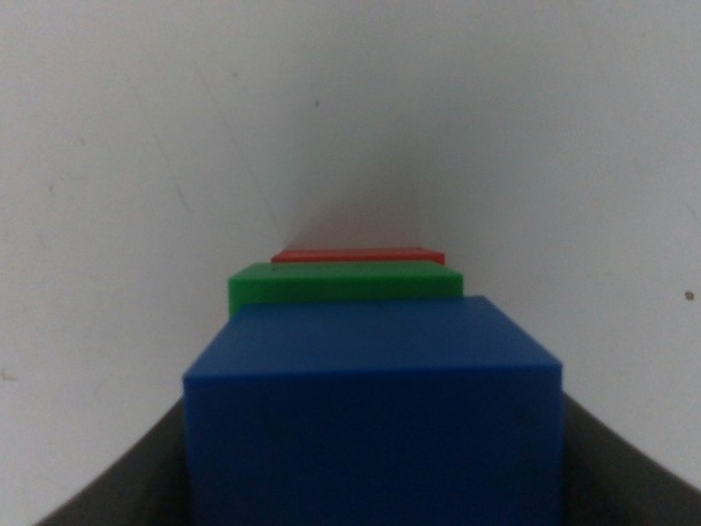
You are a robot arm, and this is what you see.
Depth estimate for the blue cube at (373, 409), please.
4 in or so.
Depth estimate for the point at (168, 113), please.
9 in or so.
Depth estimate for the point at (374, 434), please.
4 in or so.
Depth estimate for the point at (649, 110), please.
9 in or so.
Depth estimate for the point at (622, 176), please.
9 in or so.
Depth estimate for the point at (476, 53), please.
9 in or so.
